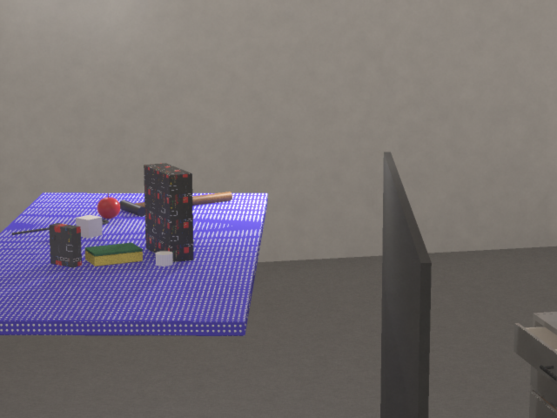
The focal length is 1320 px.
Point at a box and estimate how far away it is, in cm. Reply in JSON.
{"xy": [169, 211], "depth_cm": 293.0}
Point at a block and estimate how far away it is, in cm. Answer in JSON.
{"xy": [90, 225], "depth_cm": 319.5}
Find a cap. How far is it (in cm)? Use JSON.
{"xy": [164, 259], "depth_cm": 291.5}
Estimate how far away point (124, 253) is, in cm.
294.2
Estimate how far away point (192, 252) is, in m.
2.969
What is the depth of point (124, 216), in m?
3.448
